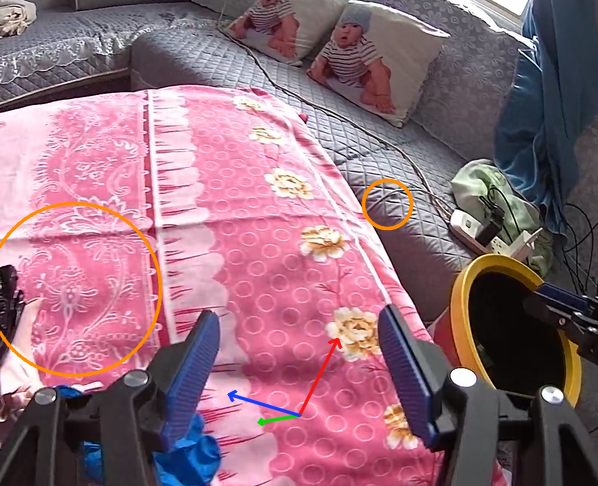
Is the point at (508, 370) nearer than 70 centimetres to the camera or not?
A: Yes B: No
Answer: A: Yes
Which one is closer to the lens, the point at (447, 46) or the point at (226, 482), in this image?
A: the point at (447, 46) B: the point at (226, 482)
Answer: B: the point at (226, 482)
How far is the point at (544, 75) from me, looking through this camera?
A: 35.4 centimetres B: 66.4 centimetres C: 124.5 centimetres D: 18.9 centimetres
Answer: B: 66.4 centimetres
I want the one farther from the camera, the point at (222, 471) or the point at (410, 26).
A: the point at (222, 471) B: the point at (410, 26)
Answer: B: the point at (410, 26)
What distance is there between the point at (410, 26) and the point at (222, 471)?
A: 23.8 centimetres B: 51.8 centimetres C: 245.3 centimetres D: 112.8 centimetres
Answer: D: 112.8 centimetres
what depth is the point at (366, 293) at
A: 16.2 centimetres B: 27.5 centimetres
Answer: B: 27.5 centimetres
